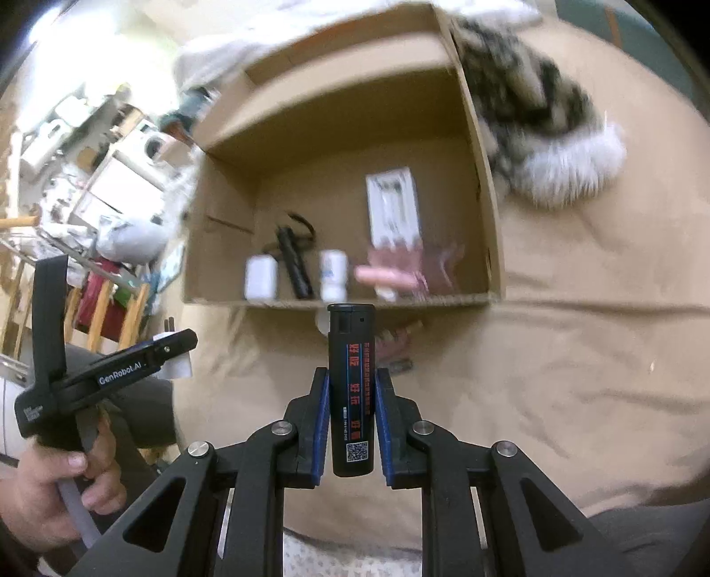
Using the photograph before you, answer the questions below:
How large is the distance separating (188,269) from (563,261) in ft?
1.197

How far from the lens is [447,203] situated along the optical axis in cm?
23.2

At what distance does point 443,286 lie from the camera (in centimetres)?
20.5

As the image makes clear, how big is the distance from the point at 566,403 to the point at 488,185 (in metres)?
0.169

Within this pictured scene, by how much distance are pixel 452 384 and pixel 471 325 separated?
0.167 feet

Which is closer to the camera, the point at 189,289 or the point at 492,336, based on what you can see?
the point at 492,336

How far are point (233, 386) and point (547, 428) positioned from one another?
31.2 centimetres

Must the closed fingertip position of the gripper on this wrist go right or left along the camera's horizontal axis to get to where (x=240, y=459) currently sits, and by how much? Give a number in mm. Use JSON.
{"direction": "left", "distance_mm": 35}

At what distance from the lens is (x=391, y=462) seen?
0.217 ft

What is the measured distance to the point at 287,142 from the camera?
0.824 feet

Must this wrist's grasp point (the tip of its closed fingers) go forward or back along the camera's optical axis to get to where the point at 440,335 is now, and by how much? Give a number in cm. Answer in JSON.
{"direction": "forward", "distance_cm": 8.9}

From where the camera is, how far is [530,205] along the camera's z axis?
22.2 centimetres

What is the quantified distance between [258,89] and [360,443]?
454 millimetres

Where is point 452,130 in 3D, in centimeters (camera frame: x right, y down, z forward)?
(9.9, -17.7, 21.9)

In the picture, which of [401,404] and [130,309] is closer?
[401,404]

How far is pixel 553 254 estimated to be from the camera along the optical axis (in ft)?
0.653

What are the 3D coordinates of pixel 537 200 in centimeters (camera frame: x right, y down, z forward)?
(18.1, -10.5, 20.9)

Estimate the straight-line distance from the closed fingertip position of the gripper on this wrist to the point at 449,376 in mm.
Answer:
107

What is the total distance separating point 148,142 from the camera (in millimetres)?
1824

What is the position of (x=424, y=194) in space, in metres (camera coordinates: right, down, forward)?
(0.068, -0.109, 0.242)

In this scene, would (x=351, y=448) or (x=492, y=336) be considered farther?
(x=492, y=336)

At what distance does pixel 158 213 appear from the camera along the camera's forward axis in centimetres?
197.3

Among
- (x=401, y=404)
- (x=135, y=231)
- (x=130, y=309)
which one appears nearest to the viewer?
(x=401, y=404)

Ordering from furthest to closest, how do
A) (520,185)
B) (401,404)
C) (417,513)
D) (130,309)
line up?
(130,309) > (520,185) > (417,513) > (401,404)

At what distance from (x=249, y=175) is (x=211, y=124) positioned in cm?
9.1

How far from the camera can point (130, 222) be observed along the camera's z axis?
1.356 metres

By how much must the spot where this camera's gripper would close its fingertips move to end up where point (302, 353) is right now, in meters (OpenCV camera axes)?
(-0.051, 0.009, 0.133)
